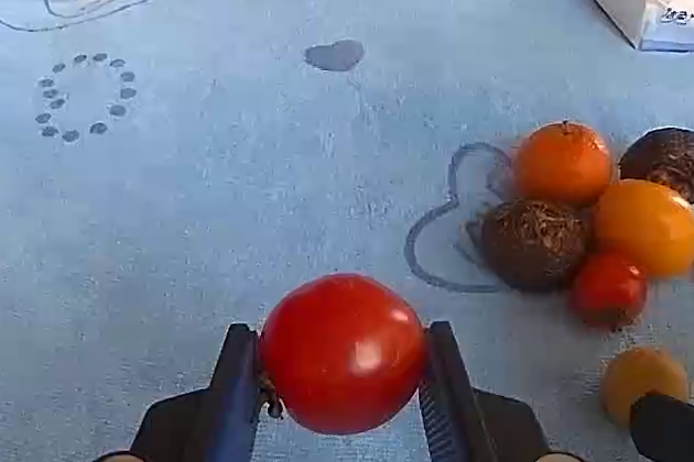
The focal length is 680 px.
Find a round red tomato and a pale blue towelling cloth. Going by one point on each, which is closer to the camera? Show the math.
Round red tomato: pixel (343, 345), depth: about 10.6 cm
Pale blue towelling cloth: pixel (6, 216), depth: about 24.0 cm
Depths: 10.6 < 24.0
Closer: round red tomato
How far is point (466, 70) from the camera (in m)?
0.336
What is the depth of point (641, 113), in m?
0.316
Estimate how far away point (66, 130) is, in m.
0.282
